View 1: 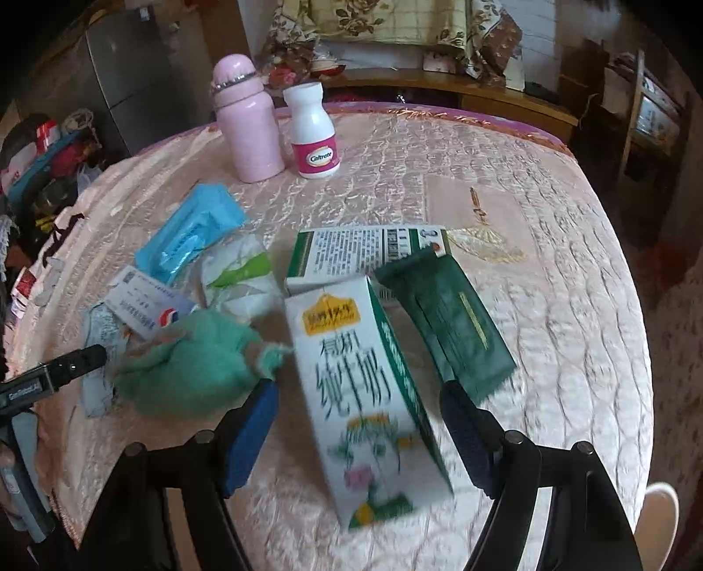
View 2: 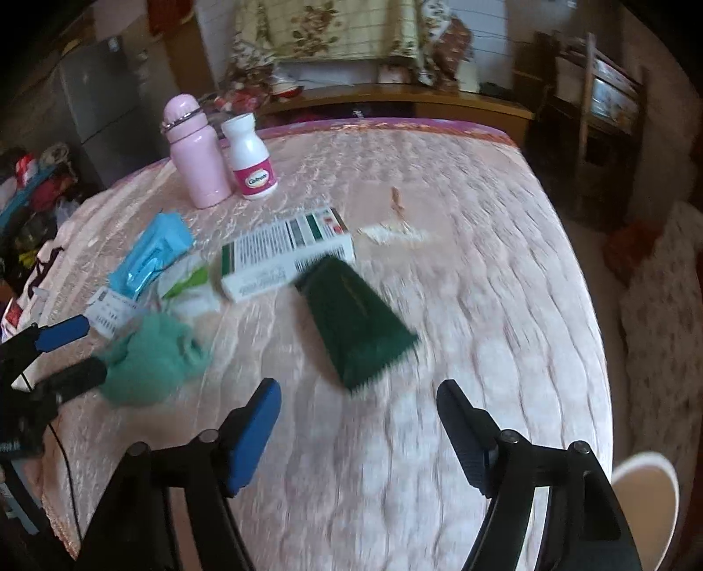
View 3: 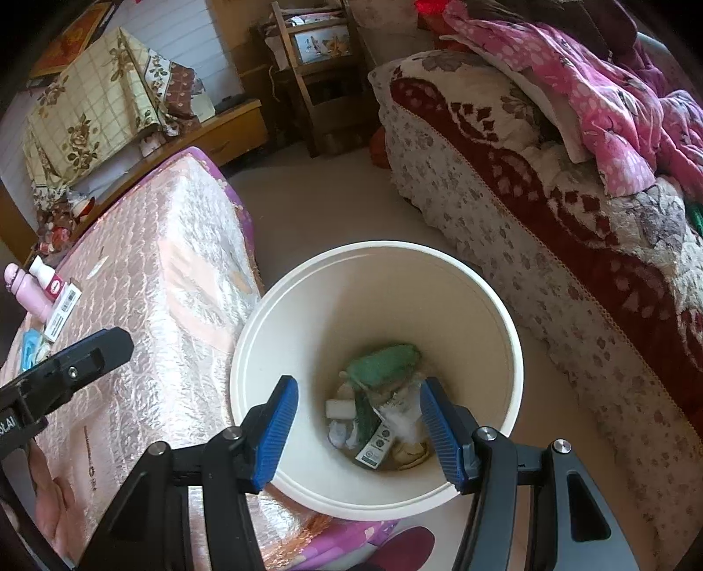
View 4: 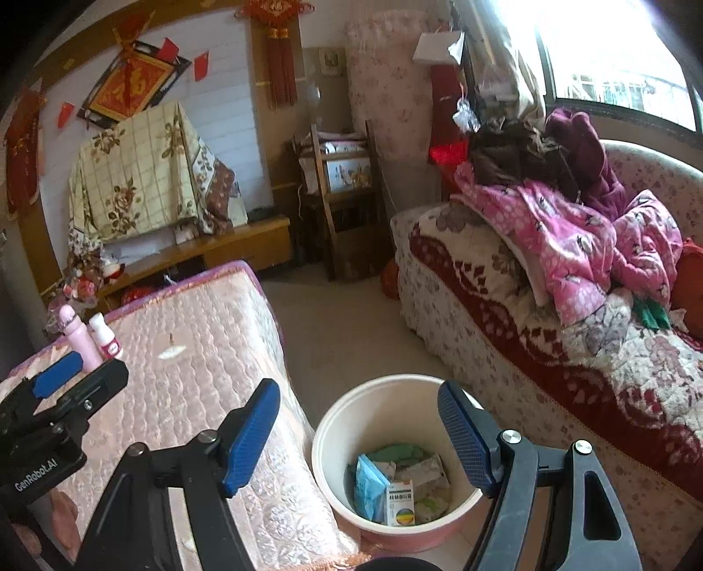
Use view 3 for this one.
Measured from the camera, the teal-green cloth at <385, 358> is 416 mm away.
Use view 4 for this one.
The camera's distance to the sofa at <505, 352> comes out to 521 mm.
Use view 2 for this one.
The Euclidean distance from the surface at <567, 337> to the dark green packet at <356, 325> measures 157 mm.
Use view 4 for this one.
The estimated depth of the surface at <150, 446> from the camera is 257 mm.
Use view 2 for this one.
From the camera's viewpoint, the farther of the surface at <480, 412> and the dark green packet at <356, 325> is the dark green packet at <356, 325>.
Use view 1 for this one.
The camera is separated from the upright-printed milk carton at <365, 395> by 108 mm.
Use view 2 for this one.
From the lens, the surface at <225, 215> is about 296 mm away.
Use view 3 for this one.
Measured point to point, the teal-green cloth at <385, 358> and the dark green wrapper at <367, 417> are 97 mm apart.
